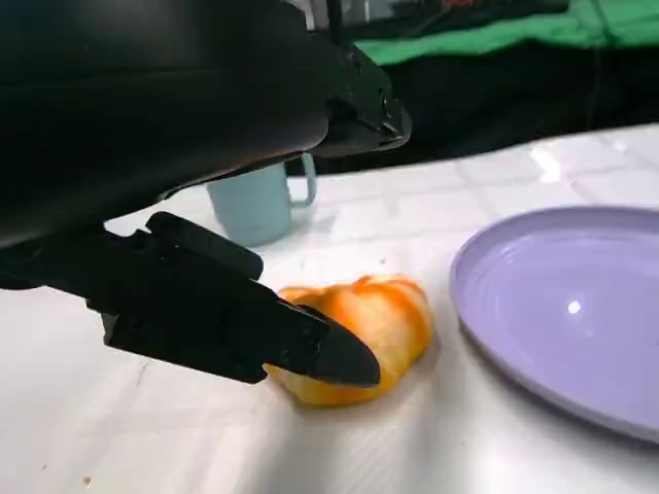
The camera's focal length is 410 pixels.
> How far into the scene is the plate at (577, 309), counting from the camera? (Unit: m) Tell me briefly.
The plate at (577, 309) has a depth from the camera of 0.253 meters.
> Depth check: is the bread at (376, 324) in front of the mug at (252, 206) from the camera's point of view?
Yes.
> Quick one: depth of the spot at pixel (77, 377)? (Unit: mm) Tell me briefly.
Relative to the camera, the spot at pixel (77, 377) sits at a depth of 272 millimeters.
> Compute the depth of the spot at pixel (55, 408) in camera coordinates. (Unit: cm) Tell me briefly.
The spot at pixel (55, 408) is at a depth of 25.0 centimeters.
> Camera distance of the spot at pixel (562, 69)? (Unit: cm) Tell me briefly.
The spot at pixel (562, 69) sits 69.1 centimeters from the camera.
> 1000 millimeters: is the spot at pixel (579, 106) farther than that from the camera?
No.
